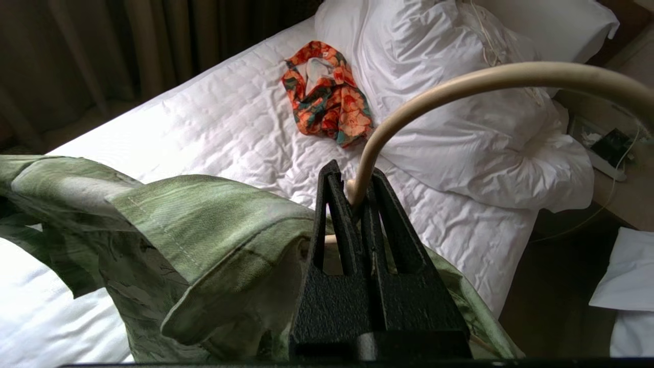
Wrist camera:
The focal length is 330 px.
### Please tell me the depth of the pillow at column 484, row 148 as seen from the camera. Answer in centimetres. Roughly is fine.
About 97cm.

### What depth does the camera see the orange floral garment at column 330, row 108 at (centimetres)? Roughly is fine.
About 103cm.

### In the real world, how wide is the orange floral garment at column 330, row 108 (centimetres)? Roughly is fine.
About 22cm.

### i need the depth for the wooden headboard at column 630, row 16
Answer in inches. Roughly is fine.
About 46in.

